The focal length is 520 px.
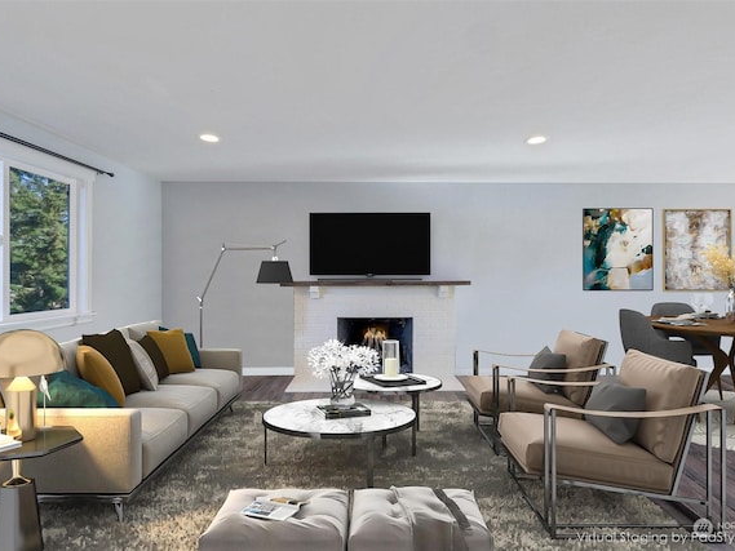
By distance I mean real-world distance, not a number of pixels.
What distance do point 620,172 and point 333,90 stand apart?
395cm

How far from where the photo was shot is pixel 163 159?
527cm

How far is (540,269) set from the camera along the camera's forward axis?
21.4ft

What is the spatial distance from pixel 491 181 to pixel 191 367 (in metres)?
4.11

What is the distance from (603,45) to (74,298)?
188 inches

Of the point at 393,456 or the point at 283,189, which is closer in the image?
the point at 393,456

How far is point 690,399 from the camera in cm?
248

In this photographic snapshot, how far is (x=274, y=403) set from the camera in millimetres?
5090

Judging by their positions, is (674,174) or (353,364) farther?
(674,174)

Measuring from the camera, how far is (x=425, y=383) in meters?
4.04

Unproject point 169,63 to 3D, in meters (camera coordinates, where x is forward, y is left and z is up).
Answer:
(2.87, 1.08, 1.16)

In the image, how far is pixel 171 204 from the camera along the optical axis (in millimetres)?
6522

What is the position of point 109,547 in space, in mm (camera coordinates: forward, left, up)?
(2359, 1164, -1229)

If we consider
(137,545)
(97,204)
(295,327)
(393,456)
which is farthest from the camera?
(295,327)

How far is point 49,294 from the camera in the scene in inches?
182

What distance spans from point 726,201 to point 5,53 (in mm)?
7468

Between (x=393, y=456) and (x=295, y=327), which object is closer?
(x=393, y=456)

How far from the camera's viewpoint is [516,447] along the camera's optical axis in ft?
9.11

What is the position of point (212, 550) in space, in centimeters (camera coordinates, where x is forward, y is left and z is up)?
(183, 54, -97)

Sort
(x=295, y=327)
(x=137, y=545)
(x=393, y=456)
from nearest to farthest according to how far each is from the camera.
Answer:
(x=137, y=545)
(x=393, y=456)
(x=295, y=327)

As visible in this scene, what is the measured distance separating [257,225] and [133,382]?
3.17 metres

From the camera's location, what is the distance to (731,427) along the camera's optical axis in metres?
4.19

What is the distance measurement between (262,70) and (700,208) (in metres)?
6.00
